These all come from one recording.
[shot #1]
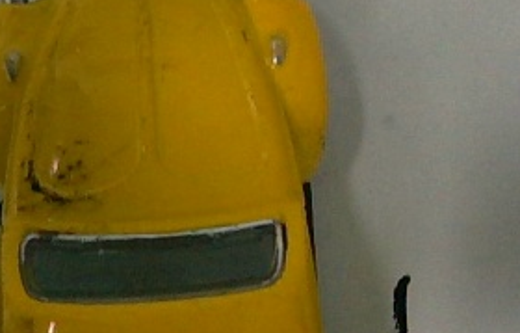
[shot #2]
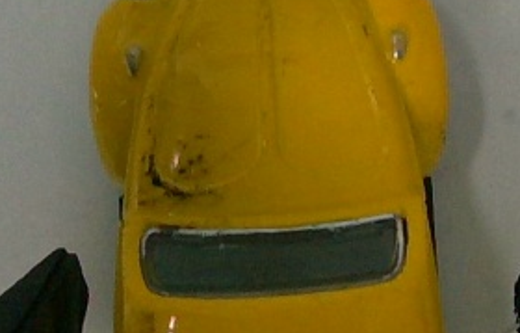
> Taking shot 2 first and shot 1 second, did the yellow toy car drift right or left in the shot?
Left
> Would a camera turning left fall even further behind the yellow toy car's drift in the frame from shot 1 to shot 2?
Yes
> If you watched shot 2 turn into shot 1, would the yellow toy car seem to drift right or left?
Left
